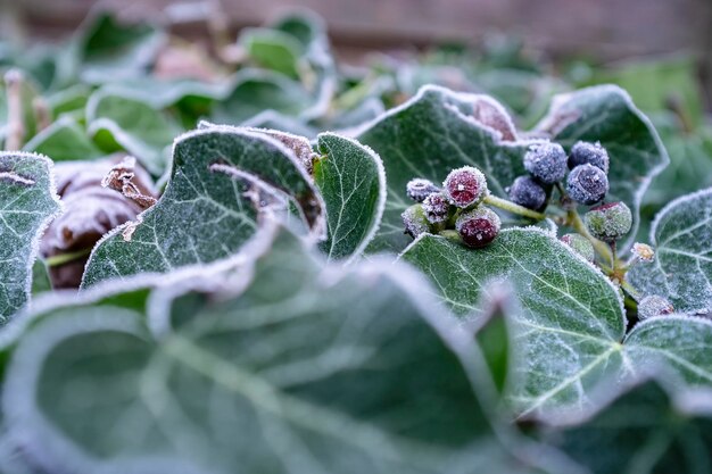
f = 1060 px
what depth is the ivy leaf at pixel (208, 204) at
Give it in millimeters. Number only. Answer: 151
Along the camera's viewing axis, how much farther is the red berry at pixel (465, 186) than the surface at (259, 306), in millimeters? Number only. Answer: 39
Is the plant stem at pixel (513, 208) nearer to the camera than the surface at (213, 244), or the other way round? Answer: surface at (213, 244)
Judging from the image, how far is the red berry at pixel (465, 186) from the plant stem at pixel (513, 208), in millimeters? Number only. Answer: 14
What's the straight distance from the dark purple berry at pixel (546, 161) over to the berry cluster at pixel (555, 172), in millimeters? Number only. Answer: 2
